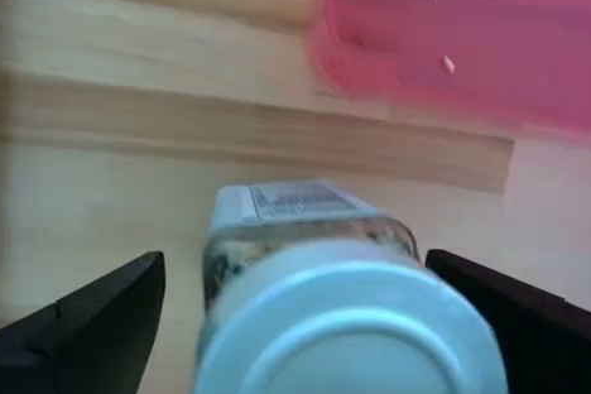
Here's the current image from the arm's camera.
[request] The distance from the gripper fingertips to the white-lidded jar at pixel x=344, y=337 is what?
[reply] Distance is 57 millimeters.
